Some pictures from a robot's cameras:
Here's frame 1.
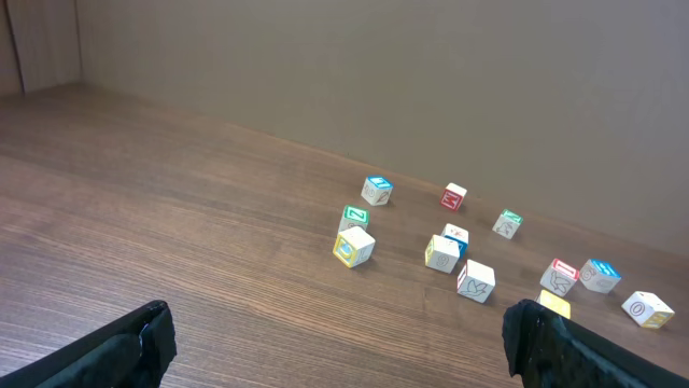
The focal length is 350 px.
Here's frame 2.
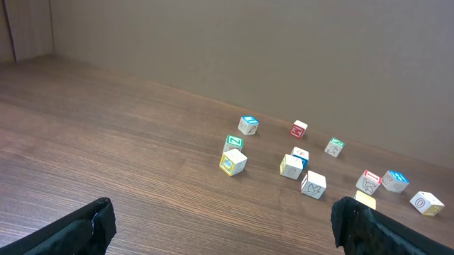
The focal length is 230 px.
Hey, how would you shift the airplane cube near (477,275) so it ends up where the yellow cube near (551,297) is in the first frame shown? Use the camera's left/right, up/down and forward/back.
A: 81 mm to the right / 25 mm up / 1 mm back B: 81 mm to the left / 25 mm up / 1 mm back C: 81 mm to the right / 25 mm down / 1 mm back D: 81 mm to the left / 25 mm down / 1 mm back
C

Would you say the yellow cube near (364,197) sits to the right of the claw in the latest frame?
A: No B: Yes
B

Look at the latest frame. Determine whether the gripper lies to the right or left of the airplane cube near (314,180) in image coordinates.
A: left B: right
A

